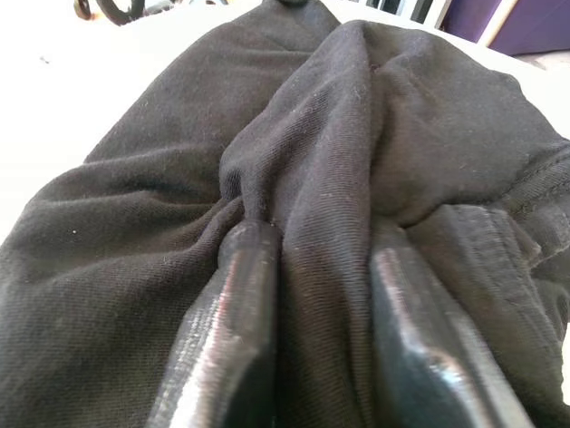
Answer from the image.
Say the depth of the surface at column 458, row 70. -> 6in
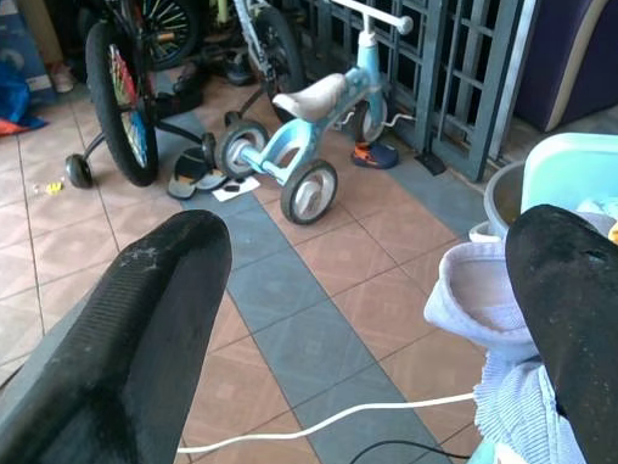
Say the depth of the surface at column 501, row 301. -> 11in
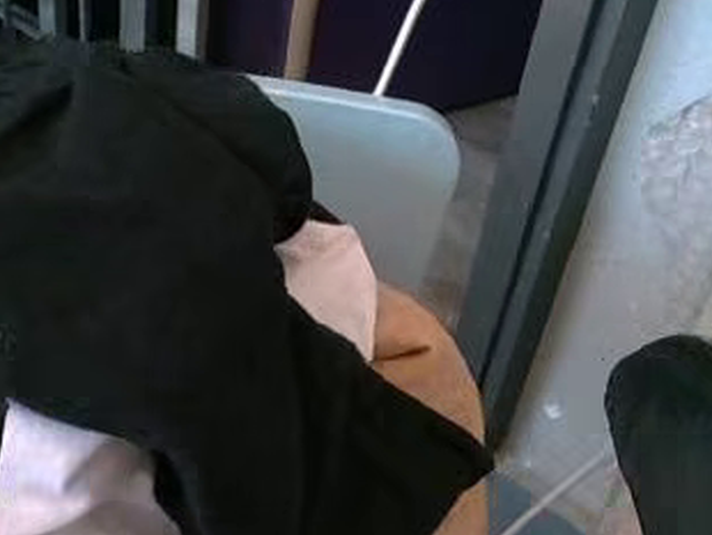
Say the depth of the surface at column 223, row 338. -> 10in
